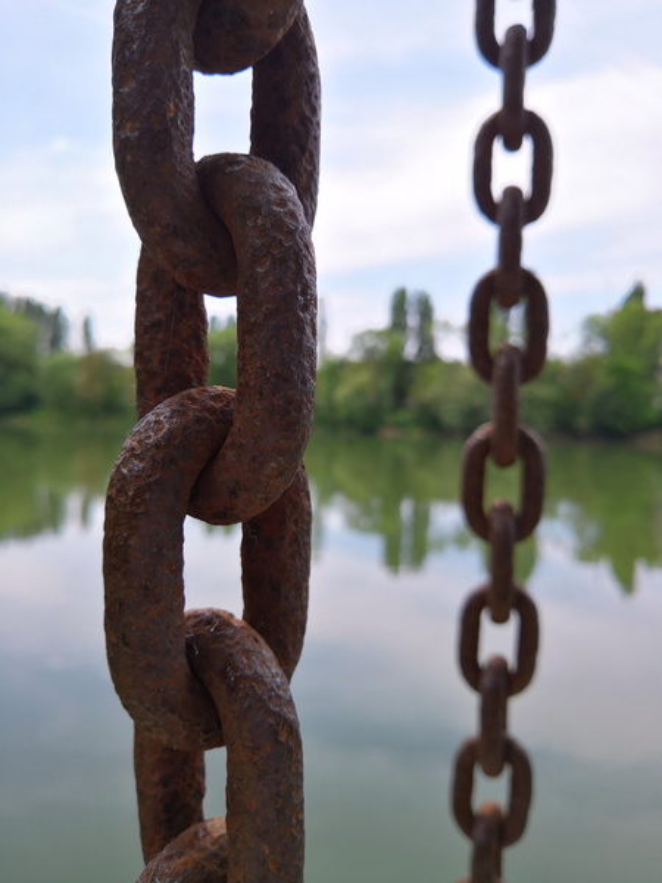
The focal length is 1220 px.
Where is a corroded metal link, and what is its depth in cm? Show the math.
Position in the image: (262, 339)
Edge pixels: (253, 515), (265, 162)
Span in pixels = √((265 - 253)² + (515 - 162)²) = 353 px
Real span ≈ 5.2 cm
Distance = focal length × real span / span in pixels = 1220 × 5.2 / 353 = 18.0 cm
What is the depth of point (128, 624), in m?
0.181
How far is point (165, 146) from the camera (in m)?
0.180
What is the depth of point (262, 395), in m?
0.178
